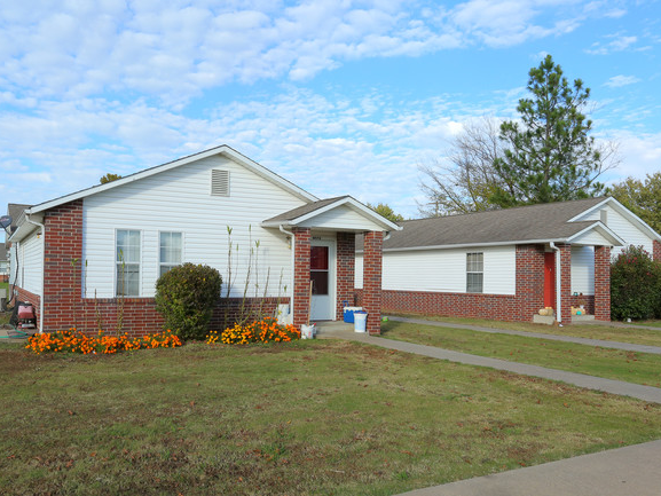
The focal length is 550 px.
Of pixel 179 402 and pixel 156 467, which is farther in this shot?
pixel 179 402

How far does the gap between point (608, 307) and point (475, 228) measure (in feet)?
19.2

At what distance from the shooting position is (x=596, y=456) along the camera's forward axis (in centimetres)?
535

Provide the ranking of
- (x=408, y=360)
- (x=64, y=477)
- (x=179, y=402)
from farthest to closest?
(x=408, y=360) → (x=179, y=402) → (x=64, y=477)

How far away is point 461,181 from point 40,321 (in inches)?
1427

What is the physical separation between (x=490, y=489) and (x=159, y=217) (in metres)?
10.9

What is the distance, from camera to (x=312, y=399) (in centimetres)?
747

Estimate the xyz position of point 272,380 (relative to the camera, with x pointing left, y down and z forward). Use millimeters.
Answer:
(915, 2080, 8657)

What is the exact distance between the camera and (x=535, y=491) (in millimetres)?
4444

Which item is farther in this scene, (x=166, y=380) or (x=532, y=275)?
(x=532, y=275)

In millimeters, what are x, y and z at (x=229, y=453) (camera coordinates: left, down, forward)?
(962, 1956, 5278)

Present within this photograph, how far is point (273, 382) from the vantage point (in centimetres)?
857

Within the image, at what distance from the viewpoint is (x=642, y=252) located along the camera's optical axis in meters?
22.2

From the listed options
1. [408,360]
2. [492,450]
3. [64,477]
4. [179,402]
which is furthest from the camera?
[408,360]

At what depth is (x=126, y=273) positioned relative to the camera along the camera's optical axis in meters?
13.1

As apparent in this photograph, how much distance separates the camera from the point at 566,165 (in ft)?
113

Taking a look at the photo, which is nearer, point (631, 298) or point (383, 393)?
point (383, 393)

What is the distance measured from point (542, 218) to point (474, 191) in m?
22.1

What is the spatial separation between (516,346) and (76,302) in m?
10.3

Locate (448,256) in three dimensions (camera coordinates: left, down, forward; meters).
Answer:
(-4.84, 0.33, 22.68)

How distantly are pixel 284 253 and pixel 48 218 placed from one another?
19.3 ft

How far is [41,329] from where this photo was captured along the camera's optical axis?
1219cm

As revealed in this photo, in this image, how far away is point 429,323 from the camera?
18.9 meters
